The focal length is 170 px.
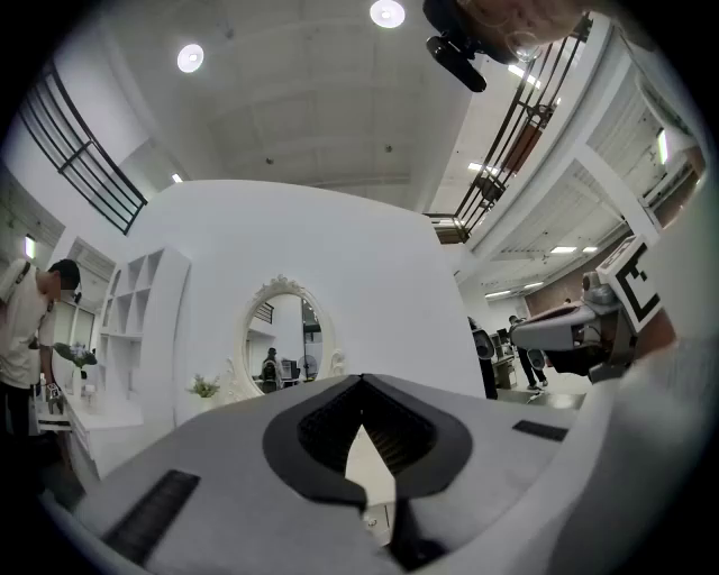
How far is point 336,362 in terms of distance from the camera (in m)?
0.757

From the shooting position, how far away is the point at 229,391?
65.6 centimetres

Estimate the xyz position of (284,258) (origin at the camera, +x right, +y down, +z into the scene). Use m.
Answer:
(-0.482, -0.184, 1.010)

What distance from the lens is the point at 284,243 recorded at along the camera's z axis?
1062 millimetres

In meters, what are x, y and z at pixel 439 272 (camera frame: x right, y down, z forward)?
(0.500, -0.099, 1.018)

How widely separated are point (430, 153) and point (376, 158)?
5.097ft

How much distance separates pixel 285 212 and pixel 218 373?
1167mm

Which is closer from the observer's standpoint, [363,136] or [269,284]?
[269,284]

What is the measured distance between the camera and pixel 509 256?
126.36 inches

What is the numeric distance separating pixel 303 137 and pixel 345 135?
40.02 inches

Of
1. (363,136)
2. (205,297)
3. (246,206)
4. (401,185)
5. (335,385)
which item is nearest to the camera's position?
(335,385)

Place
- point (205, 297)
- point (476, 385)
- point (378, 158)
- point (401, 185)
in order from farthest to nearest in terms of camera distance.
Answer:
point (401, 185)
point (378, 158)
point (205, 297)
point (476, 385)

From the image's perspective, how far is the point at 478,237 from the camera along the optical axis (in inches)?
114.95

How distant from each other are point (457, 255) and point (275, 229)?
3736 mm

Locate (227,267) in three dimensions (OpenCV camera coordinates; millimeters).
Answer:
(-905, -136, 973)

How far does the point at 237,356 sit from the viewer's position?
73.8 cm

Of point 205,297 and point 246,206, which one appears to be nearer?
point 205,297

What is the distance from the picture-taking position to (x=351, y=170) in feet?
14.111

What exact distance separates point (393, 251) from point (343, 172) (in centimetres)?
457.3

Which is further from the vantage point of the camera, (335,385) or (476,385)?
(476,385)

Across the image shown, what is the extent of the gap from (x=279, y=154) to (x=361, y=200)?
13.370 ft

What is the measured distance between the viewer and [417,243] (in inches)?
43.63

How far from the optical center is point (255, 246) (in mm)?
1047
